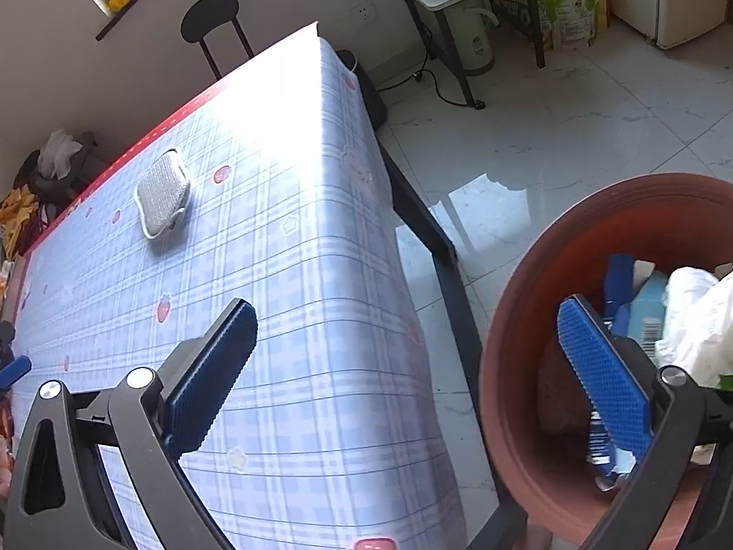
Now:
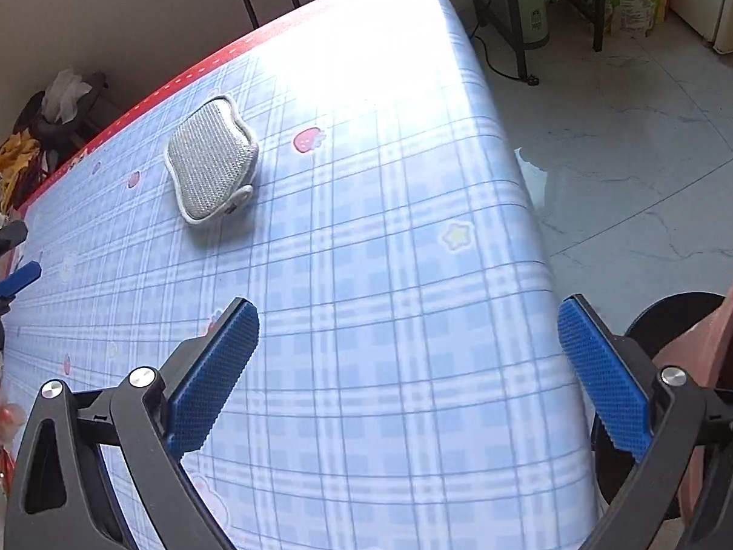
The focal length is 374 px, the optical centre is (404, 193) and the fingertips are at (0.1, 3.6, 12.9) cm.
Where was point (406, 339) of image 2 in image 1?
[257, 293]
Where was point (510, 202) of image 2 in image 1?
[326, 199]
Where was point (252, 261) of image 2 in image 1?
[184, 258]
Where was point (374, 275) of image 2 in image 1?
[245, 255]
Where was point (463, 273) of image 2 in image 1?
[289, 247]
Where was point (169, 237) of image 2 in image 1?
[138, 253]
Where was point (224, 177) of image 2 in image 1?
[169, 204]
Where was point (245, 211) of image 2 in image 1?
[182, 227]
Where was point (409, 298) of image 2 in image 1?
[261, 267]
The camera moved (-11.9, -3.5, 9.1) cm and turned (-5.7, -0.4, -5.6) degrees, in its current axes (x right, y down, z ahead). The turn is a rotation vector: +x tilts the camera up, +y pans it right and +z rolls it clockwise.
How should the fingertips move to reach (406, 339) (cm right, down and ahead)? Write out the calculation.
Match in image 1: (257, 293)
Lens distortion: too large to triangulate
Estimated depth ≈ 18.1 cm
Right of the camera ≈ 0.1 cm
Down from the camera ≈ 7.5 cm
Offset = (right, down, depth) − fingertips = (0.1, 7.5, 18.1) − (0.1, 3.6, 12.9) = (0.0, 3.9, 5.2) cm
Would closing now pinch that exact spot? no
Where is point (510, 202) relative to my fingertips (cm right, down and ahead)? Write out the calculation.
Match in image 1: (326, 199)
Lens distortion: small
With the camera's turn undone = (326, 199) rotated by (5.7, 0.4, 5.6) degrees = (330, 154)
Parallax in x = 330 − 510 = -180 px
Pixels from centre = 330 − 404 = -74 px
Depth = (focal length × move right − pixels from centre × move ahead) / parallax = (374 × (-11.9) − (-74) × 9.1) / (-180) = (-4450.6 − (-673.4)) / (-180) = -3777.2 / (-180) = 21.0 cm
Right of the camera ≈ 6.2 cm
Down from the camera ≈ 0.6 cm
Offset = (right, down, depth) − fingertips = (6.2, 0.6, 21.0) − (0.1, 3.6, 12.9) = (6.1, -3.0, 8.1) cm
Would closing now pinch that exact spot? no
